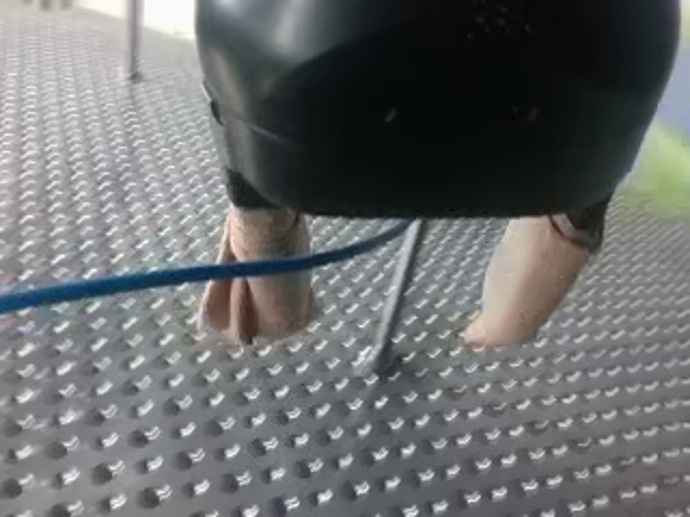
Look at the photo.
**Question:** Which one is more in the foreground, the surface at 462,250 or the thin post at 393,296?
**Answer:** Should be the thin post at 393,296.

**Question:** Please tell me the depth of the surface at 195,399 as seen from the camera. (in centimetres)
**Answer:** About 27.0 centimetres.

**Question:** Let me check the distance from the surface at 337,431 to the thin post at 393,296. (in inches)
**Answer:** Looks like 2.6 inches.

